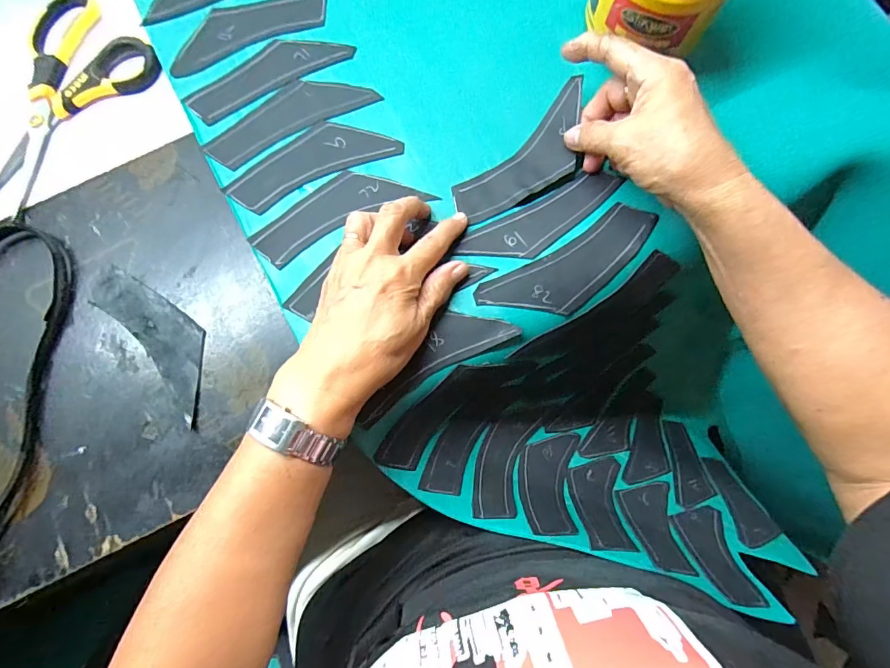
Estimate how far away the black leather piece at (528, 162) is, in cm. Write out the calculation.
Endpoints: (455, 206), (582, 89)
Physical span ≈ 13.4 cm
Span in the image = sqrt((582 - 455)^2 + (206 - 89)^2) = 173 px
Focal length ≈ 440 px
Distance = focal length * physical span / span in the image = 440 * 13.4 / 173 = 34.1 cm
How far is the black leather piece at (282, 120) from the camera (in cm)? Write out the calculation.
Endpoints: (215, 159), (365, 88)
Physical span ≈ 13.3 cm
Span in the image = sqrt((365 - 215)^2 + (159 - 88)^2) = 166 px
Distance = focal length * physical span / span in the image = 440 * 13.3 / 166 = 35.3 cm
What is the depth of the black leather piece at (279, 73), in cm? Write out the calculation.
Endpoints: (200, 118), (352, 47)
Physical span ≈ 13.7 cm
Span in the image = sqrt((352 - 200)^2 + (118 - 47)^2) = 168 px
Distance = focal length * physical span / span in the image = 440 * 13.7 / 168 = 35.9 cm
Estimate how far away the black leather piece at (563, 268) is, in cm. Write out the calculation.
Endpoints: (502, 306), (657, 216)
Physical span ≈ 13.2 cm
Span in the image = sqrt((657 - 502)^2 + (306 - 216)^2) = 179 px
Distance = focal length * physical span / span in the image = 440 * 13.2 / 179 = 32.4 cm
